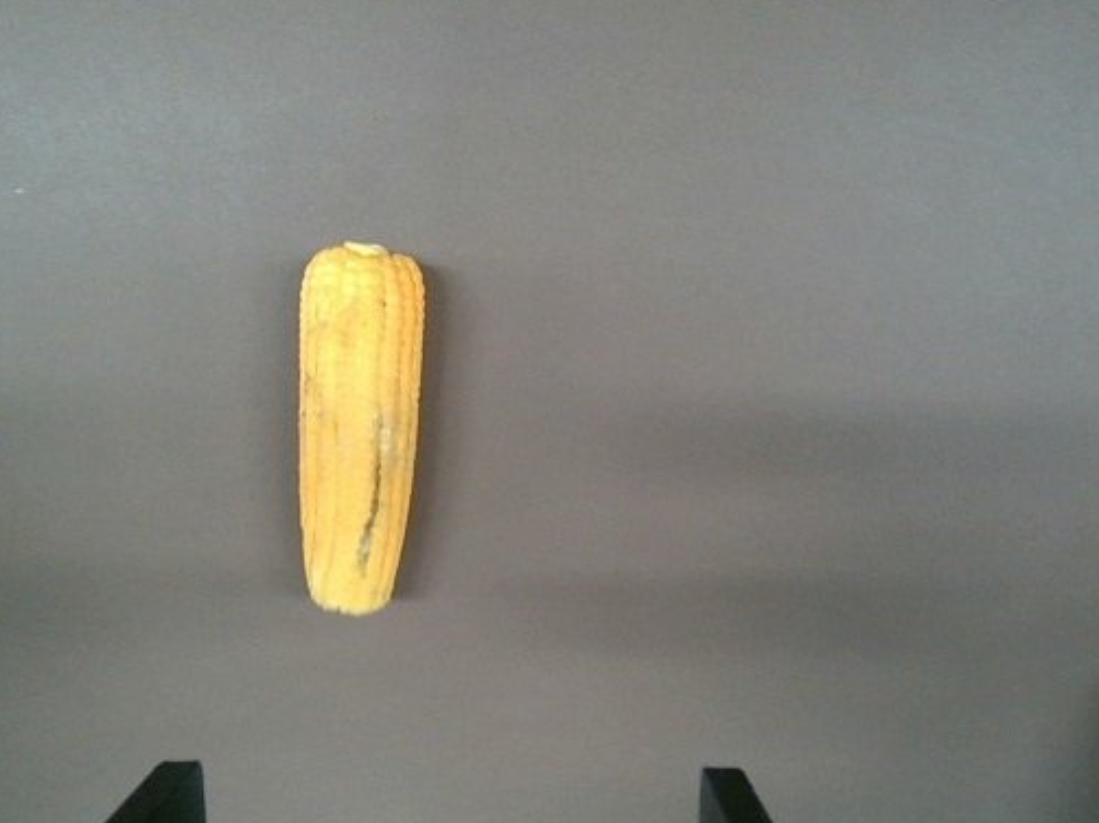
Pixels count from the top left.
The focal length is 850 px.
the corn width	46 millimetres
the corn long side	154 millimetres
